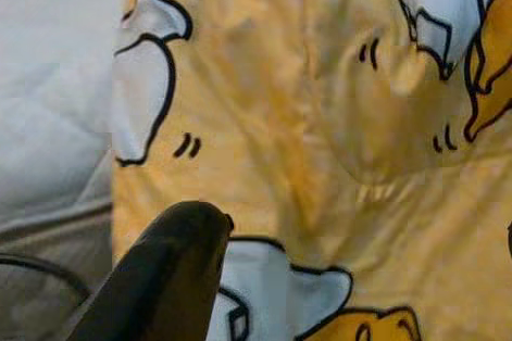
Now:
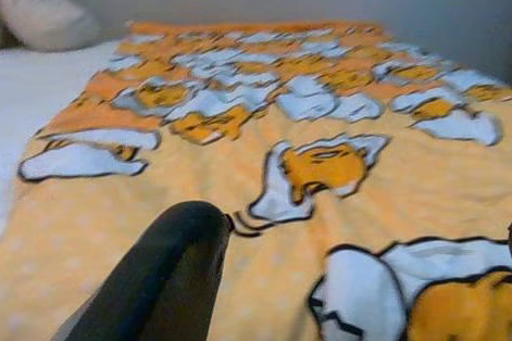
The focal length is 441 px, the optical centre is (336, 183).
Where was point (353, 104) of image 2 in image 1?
out of view
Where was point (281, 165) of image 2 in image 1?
out of view
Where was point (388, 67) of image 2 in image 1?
out of view
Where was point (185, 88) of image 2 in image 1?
out of view
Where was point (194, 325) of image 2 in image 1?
on the gripper
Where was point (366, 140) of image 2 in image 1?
out of view
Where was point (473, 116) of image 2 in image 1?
out of view
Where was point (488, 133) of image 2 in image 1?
out of view
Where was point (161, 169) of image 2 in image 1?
out of view
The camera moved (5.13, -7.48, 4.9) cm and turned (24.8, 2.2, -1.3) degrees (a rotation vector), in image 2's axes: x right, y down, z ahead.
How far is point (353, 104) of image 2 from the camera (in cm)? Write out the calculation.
In image 1: out of view, so can't triangulate
Estimated depth: about 70.9 cm
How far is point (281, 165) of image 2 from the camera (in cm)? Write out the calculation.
In image 1: out of view, so can't triangulate
Estimated depth: about 50.7 cm
